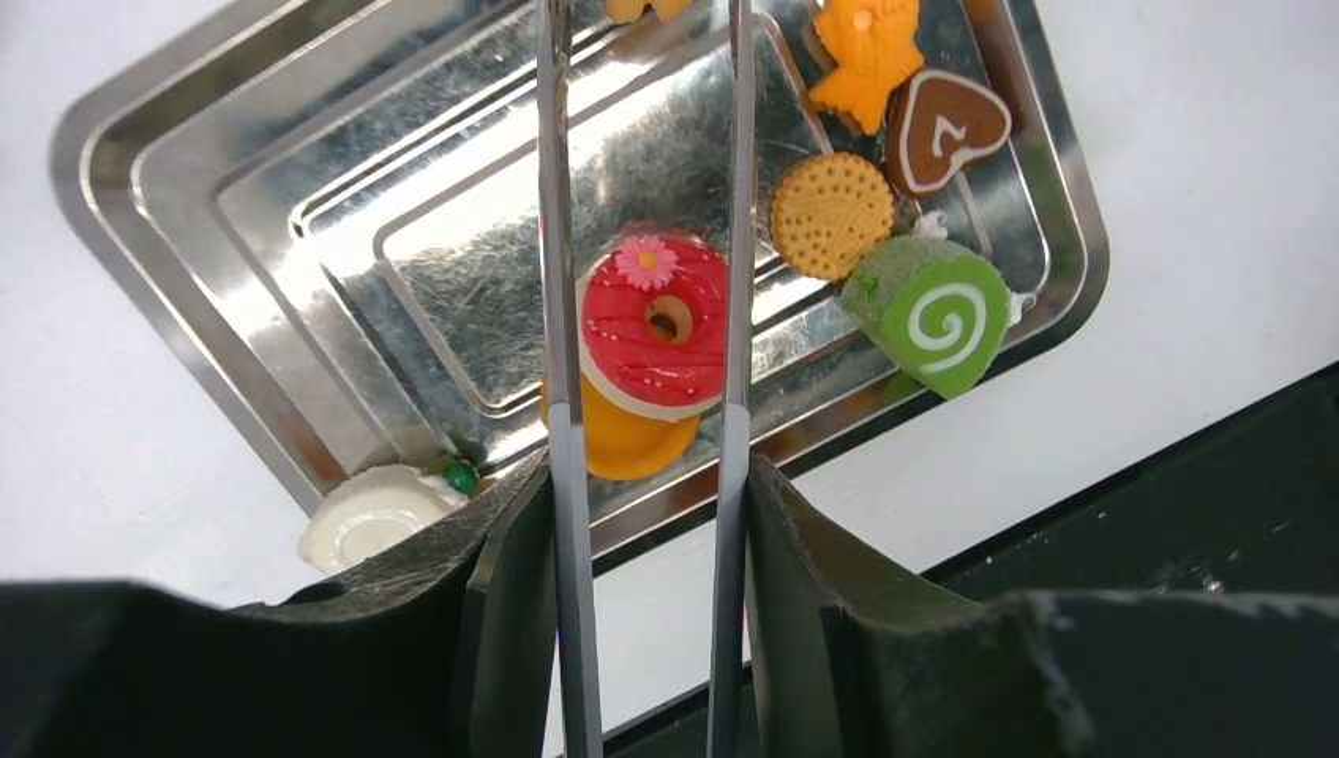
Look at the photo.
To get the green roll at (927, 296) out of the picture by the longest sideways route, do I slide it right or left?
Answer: left
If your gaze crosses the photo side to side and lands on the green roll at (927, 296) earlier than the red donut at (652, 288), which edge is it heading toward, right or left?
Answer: left
